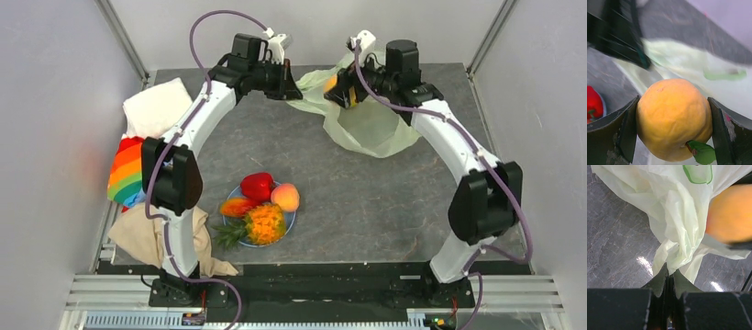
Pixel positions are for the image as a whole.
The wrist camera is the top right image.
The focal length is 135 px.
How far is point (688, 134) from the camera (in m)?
0.10
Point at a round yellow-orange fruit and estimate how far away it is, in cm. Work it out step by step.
Pixel: (670, 103)
Edge pixels: (646, 146), (700, 92)
Size in the image = sqrt((700 - 646)^2 + (146 - 92)^2) = 76 px
Physical size ≈ 6.8 cm
Depth = focal length * physical size / size in the image = 135 * 6.8 / 76 = 12.1 cm
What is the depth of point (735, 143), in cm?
8.0
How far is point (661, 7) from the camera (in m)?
0.56
